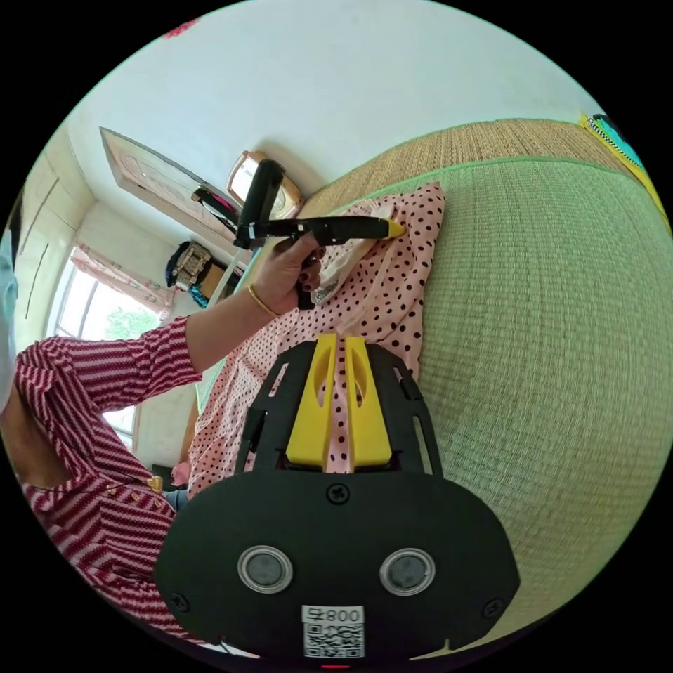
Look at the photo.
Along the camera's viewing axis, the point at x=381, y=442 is 63 millimeters out.
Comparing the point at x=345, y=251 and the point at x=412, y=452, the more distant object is the point at x=345, y=251.
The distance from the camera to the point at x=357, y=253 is 318 millimeters.
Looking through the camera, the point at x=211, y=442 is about 416 millimeters away.
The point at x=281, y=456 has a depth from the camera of 60 millimeters.
